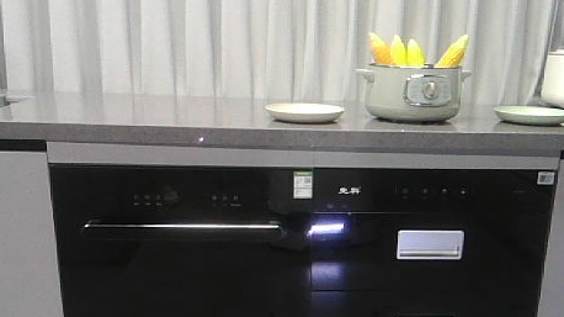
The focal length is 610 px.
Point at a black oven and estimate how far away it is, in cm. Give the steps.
Position in the image: (197, 270)
Edges: (62, 283), (538, 288)
Apparent size = sqrt((538 - 62)^2 + (288 - 283)^2) = 476 px
Physical size ≈ 115.4 cm
Depth = focal length * physical size / apparent size = 610 * 115.4 / 476 = 147.9 cm
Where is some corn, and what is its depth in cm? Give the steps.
Position in the image: (455, 53)
Edges: (444, 67), (468, 37)
Apparent size = sqrt((468 - 444)^2 + (67 - 37)^2) = 38 px
Physical size ≈ 9.6 cm
Depth = focal length * physical size / apparent size = 610 * 9.6 / 38 = 154.1 cm
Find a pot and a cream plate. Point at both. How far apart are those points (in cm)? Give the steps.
Pot: at (405, 94), depth ≈ 145.2 cm
Cream plate: at (290, 112), depth ≈ 143.1 cm
Difference in the image plane ≈ 27.9 cm
Depth difference = 145.2 - 143.1 = 2.1 cm
Distance = sqrt(difference in the image plane^2 + depth difference^2) = sqrt(27.9^2 + 2.1^2) = 28.0 cm
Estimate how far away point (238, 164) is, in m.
1.378
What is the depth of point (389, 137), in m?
1.385
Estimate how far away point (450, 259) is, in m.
1.503
